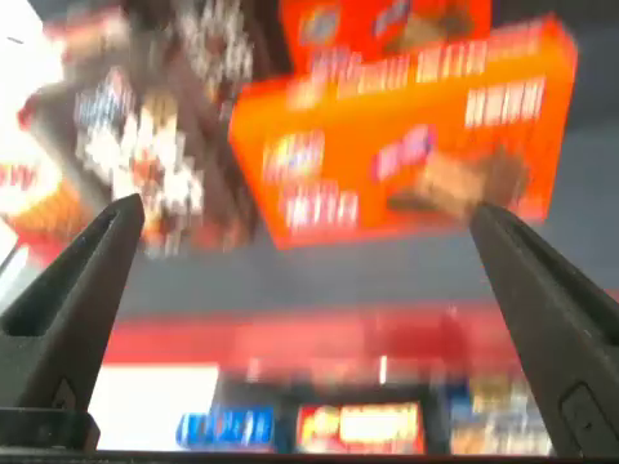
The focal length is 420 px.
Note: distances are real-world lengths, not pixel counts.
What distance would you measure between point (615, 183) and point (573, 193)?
0.080 feet

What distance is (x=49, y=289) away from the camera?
0.274ft

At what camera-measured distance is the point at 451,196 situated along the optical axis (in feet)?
0.86

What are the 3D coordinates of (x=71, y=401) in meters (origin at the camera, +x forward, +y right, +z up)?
(0.079, -0.047, -0.033)

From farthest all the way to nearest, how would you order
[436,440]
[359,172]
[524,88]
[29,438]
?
[436,440]
[359,172]
[524,88]
[29,438]

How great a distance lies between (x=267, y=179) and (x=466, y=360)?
0.16m

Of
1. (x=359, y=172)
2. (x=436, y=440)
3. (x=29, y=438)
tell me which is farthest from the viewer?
(x=436, y=440)

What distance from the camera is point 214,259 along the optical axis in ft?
1.02

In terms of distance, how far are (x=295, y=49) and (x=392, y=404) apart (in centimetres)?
49.7

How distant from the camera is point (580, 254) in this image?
0.790 ft

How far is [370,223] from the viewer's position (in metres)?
0.29

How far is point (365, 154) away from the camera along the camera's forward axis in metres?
0.25

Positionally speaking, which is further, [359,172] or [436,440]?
[436,440]

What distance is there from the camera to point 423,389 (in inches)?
24.08

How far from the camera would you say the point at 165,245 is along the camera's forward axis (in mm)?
321

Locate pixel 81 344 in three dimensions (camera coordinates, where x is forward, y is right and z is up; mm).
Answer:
(83, -47, -23)

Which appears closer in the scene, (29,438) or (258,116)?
(29,438)

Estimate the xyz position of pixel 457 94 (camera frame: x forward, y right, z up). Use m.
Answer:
(0.214, 0.072, 0.067)

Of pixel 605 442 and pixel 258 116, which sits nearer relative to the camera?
pixel 605 442

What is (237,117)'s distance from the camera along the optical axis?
248 millimetres

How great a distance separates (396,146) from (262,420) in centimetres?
45.5

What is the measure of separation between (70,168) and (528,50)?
0.28 meters

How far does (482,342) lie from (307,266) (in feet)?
0.37
